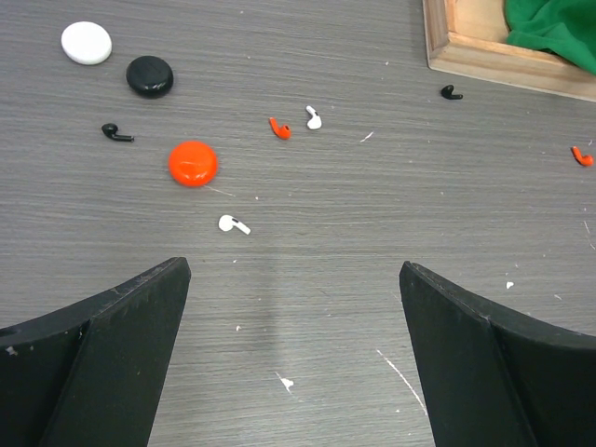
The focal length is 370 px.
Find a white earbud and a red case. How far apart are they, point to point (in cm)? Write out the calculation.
White earbud: at (233, 224), depth ≈ 36.8 cm
Red case: at (193, 163), depth ≈ 36.8 cm
Gap across the image ≈ 7.4 cm
Depth gap = 36.8 - 36.8 = 0.0 cm
Total distance = √(gap across the image² + depth gap²) = √(7.4² + 0.0²) = 7.4 cm
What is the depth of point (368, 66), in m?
0.477
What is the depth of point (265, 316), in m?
0.357
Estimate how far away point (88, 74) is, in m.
0.397
